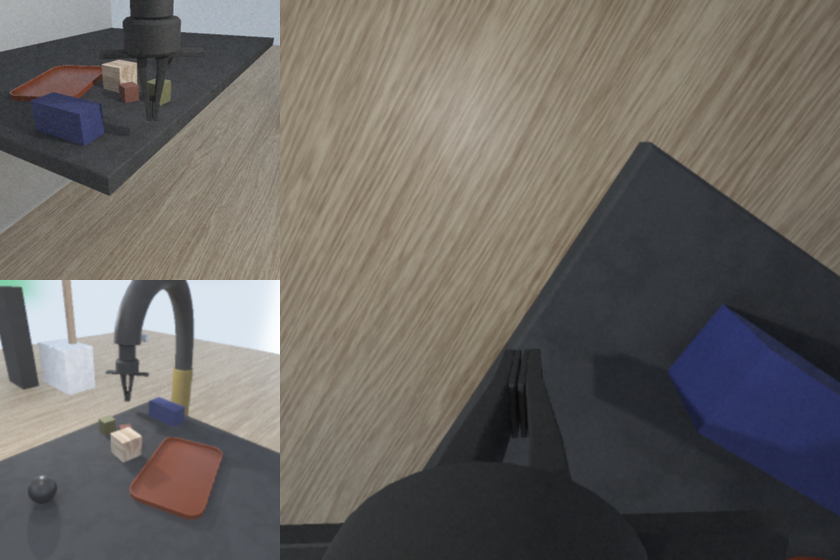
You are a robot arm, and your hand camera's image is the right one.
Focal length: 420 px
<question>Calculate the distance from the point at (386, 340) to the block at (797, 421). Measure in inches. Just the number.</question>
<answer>37.6</answer>
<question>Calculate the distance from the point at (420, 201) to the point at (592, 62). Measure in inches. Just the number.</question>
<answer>17.3</answer>
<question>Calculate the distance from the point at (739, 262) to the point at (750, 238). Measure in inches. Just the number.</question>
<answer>0.5</answer>
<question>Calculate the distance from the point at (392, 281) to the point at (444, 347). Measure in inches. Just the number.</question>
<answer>7.5</answer>
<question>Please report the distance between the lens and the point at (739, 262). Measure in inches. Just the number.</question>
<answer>7.9</answer>
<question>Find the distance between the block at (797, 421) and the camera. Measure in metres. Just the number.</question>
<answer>0.172</answer>
